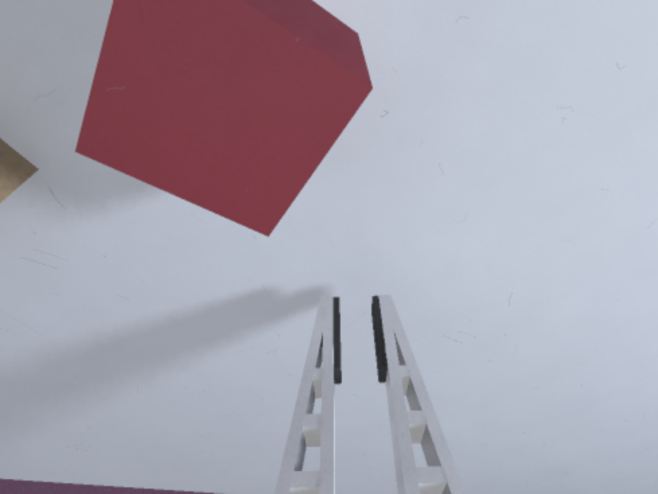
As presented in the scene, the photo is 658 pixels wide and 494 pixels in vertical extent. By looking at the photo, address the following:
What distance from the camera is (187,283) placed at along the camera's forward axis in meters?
0.150

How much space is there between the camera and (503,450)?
0.267 m

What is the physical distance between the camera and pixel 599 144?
0.109m

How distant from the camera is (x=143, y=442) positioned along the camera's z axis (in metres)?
0.247

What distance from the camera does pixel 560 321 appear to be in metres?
0.168

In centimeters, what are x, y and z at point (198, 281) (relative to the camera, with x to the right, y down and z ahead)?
(-5.0, 1.3, 14.9)

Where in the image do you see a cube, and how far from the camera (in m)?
(218, 77), 0.060 m

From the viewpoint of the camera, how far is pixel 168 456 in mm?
263

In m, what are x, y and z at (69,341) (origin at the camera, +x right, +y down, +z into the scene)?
(-0.113, 0.040, 0.175)

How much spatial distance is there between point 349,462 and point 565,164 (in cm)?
24.6

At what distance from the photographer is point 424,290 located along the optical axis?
15.3cm

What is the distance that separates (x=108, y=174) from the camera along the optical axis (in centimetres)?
11.6
